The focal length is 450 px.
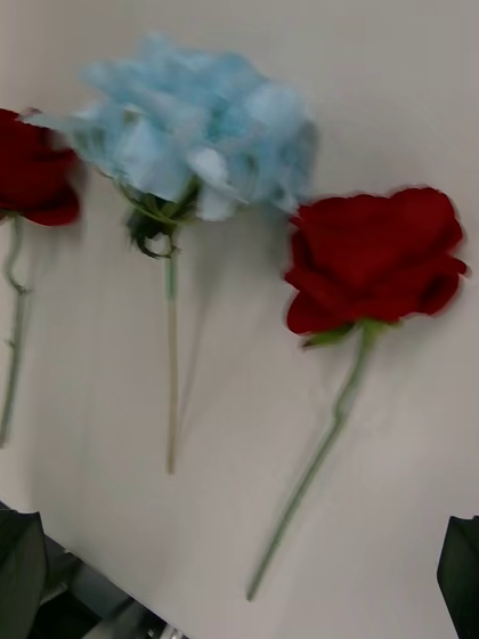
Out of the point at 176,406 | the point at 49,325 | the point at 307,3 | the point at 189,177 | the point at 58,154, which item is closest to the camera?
the point at 189,177

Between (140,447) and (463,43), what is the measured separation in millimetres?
354

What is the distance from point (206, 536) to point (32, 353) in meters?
0.23

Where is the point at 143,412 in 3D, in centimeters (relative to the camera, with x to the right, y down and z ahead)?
(-7.9, 7.6, 37.1)

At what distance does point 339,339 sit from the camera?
232mm

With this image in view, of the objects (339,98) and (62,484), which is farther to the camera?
(62,484)

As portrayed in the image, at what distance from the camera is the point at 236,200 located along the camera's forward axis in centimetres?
20.7

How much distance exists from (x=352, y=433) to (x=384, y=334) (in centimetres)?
7.1

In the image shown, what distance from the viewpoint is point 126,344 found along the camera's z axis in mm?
358

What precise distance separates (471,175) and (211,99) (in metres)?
0.13

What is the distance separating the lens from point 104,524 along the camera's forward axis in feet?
1.45

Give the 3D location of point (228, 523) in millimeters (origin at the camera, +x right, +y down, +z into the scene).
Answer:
(-9, 164, 364)

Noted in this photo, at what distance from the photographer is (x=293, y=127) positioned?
0.22 m

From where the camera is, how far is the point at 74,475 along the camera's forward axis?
440 mm

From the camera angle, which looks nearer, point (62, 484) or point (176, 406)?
point (176, 406)

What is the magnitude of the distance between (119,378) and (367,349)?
8.20 inches

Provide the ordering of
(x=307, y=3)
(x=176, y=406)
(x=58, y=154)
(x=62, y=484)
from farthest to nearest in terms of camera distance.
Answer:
(x=62, y=484)
(x=176, y=406)
(x=58, y=154)
(x=307, y=3)

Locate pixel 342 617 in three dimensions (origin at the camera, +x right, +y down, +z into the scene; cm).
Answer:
(7.8, 22.5, 33.8)

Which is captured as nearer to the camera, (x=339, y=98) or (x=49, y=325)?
(x=339, y=98)

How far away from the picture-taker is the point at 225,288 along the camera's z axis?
30.2 centimetres

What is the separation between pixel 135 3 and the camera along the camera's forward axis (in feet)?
0.89

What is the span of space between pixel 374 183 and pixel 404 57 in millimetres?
61

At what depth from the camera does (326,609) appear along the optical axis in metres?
0.34
